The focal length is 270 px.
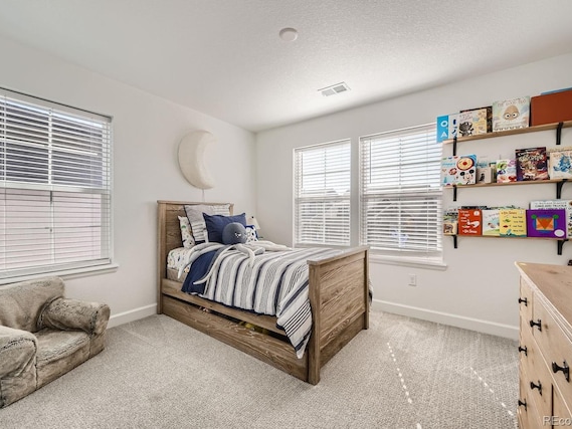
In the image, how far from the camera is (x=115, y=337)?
243cm

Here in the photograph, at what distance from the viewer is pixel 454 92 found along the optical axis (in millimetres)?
2679

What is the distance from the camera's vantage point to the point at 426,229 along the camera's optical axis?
2.91m

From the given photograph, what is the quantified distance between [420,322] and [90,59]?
4.01 meters

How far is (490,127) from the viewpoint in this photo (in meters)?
2.45

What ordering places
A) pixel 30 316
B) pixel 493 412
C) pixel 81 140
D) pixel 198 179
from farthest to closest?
pixel 198 179 > pixel 81 140 > pixel 30 316 > pixel 493 412

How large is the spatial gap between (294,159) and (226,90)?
1393mm

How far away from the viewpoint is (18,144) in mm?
2175

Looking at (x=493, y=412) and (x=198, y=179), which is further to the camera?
(x=198, y=179)

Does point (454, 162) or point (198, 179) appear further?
point (198, 179)

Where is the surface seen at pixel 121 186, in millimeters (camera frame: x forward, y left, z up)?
(2752, 1704, 292)

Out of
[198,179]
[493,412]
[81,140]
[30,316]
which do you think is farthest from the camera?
[198,179]

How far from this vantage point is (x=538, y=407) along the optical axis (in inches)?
39.1

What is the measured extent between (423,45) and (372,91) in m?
0.79

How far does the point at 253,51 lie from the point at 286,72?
16.3 inches

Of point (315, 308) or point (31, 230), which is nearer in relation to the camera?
point (315, 308)

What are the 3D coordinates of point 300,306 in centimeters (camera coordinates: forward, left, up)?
(178, -9, -62)

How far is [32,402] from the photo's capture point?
1.59 m

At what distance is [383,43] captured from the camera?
2077mm

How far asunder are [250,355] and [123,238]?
179cm

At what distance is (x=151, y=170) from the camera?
3.01 metres

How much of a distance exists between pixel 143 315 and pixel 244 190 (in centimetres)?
216

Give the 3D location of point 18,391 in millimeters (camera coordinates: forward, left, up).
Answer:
(1589, 1597, -1056)
